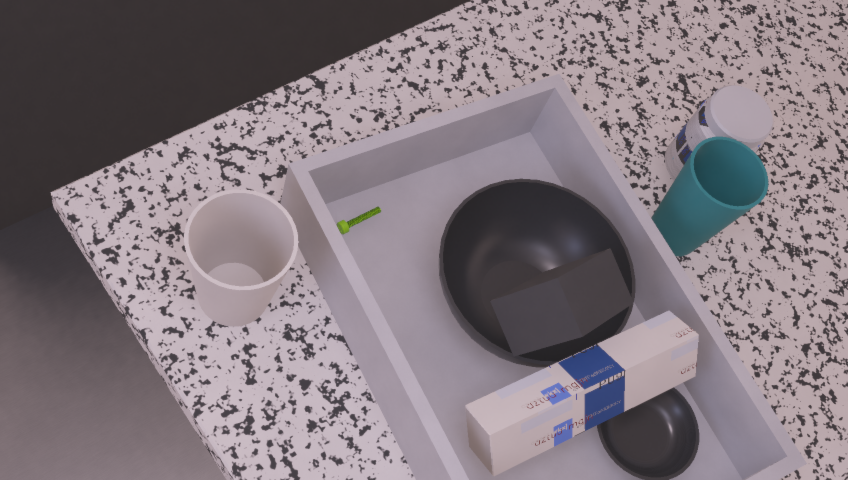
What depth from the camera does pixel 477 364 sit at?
2.835ft

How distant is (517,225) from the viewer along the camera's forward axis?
35.84 inches

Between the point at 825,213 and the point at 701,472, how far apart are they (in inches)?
12.15

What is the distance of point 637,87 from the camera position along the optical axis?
3.403ft

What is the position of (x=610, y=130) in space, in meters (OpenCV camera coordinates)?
(0.177, -0.104, 1.006)

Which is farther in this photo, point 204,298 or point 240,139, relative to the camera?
point 240,139

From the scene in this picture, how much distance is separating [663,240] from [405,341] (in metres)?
0.228

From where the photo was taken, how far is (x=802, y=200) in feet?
3.342

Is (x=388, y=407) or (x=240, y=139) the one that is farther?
(x=240, y=139)

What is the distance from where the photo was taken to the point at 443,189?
0.932 metres

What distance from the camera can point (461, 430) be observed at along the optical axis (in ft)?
2.742

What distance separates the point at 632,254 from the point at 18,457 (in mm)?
952

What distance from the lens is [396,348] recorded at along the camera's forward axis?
0.777 m

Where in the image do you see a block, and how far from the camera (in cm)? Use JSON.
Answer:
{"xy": [562, 303], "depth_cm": 76.6}

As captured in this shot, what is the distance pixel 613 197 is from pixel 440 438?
0.272 metres

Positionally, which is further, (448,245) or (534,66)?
(534,66)

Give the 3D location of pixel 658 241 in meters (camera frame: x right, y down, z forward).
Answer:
(0.193, 0.001, 0.870)

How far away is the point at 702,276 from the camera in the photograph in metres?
0.954
